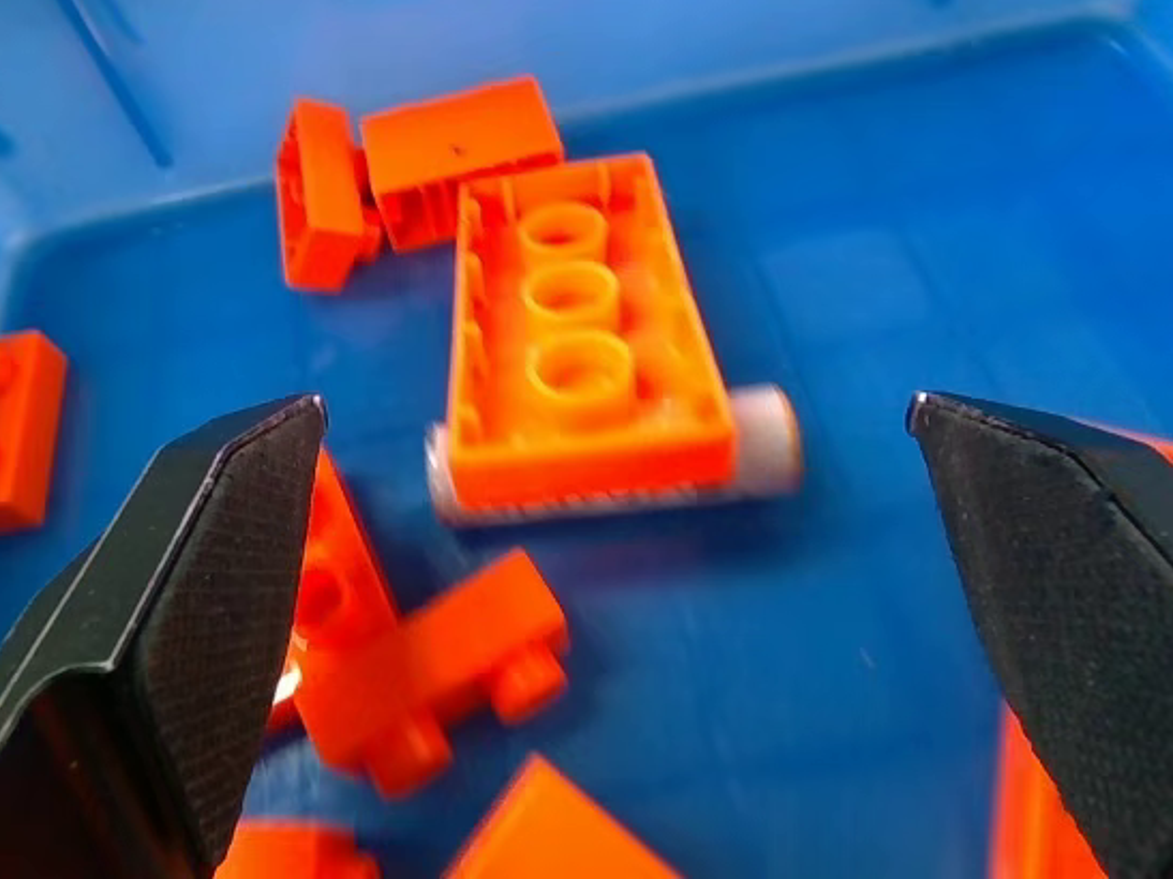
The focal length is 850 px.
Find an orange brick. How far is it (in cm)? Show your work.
Location: (487, 129)
Opposite edges: (373, 187), (557, 139)
Apparent size = √((557 − 373)² + (187 − 139)²) = 190 px
Actual size ≈ 3.4 cm
Distance from the camera = focal length × actual size ÷ apparent size = 850 × 3.4 ÷ 190 = 15.2 cm
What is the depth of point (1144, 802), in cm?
6.5
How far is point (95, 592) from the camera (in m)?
0.064
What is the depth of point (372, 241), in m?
0.156
